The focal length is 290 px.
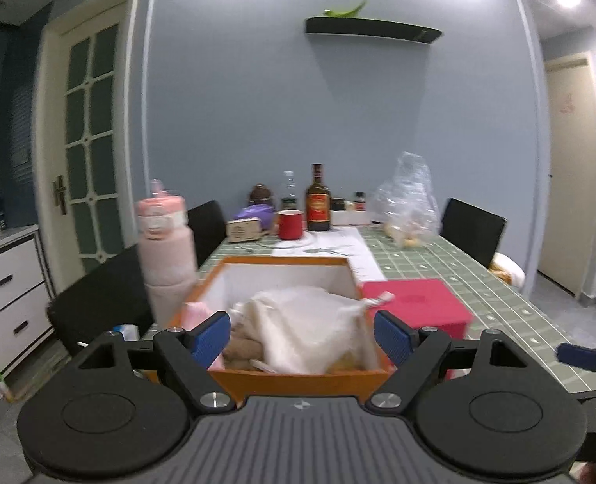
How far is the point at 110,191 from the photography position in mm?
1362

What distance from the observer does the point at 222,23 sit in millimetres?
1005

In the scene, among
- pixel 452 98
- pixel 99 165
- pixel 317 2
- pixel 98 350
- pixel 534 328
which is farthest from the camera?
pixel 99 165

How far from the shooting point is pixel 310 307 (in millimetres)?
338

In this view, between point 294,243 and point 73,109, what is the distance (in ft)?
5.22

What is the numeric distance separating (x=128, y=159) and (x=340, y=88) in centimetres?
102.6

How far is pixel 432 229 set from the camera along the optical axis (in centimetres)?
82.3

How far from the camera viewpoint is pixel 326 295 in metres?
0.37

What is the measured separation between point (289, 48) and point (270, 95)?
0.757ft

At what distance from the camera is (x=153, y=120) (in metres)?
1.14

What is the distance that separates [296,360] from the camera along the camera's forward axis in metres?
0.27

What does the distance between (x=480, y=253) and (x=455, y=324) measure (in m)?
0.65

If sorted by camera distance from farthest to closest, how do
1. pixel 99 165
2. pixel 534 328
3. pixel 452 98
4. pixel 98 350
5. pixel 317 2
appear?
pixel 99 165
pixel 452 98
pixel 317 2
pixel 534 328
pixel 98 350

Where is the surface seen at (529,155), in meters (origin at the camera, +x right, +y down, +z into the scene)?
(1.237, -0.472, 1.141)

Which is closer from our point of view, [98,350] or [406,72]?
[98,350]

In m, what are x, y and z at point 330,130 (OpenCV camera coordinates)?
(0.134, -0.467, 1.152)

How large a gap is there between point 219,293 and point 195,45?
1190 mm

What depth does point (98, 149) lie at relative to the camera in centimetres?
129.4

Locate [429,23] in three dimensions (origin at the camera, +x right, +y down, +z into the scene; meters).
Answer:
(0.612, -1.030, 0.972)

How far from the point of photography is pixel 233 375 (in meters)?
0.20

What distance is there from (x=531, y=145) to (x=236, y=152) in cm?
152.1

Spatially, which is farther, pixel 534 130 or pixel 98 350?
pixel 534 130
